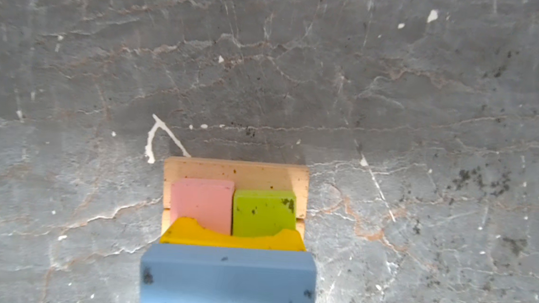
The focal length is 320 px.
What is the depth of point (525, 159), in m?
0.171
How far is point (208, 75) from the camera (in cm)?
17.1
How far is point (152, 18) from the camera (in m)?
0.169
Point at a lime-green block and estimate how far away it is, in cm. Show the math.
Position in the image: (262, 208)
Endpoints: (232, 212), (294, 214)
Span in pixels = √((294 − 232)² + (214 − 212)²) = 62 px
Actual span ≈ 2.9 cm
Depth = focal length × actual span / span in pixels = 320 × 2.9 / 62 = 15.0 cm
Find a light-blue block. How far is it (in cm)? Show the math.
Position in the image: (227, 297)
Endpoints: (140, 292), (314, 301)
Span in pixels = √((314 − 140)² + (301 − 292)²) = 174 px
Actual span ≈ 5.9 cm
Depth = focal length × actual span / span in pixels = 320 × 5.9 / 174 = 10.9 cm
